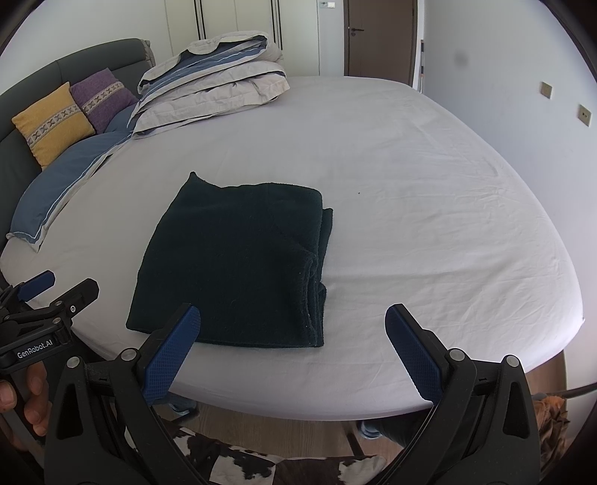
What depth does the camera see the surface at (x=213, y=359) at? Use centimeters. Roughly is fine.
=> Approximately 24 cm.
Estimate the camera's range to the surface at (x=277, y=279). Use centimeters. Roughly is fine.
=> Approximately 29 cm.
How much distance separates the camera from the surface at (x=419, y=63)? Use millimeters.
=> Approximately 2016 mm.
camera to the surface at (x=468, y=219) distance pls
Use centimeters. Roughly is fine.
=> Approximately 36 cm.
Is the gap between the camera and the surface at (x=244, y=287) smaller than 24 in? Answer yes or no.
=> Yes.
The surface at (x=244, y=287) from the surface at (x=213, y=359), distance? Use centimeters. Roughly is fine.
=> Approximately 10 cm.
